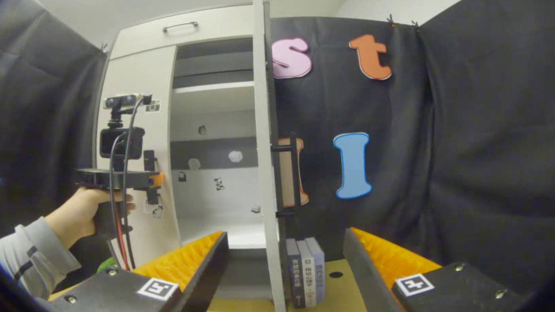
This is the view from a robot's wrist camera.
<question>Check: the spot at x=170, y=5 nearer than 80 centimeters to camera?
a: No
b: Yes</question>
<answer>a: No</answer>
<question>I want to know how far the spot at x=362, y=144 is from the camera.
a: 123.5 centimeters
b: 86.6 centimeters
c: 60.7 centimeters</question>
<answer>b: 86.6 centimeters</answer>
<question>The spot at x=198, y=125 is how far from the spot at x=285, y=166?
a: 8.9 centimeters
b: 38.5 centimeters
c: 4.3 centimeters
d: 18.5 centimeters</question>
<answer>b: 38.5 centimeters</answer>
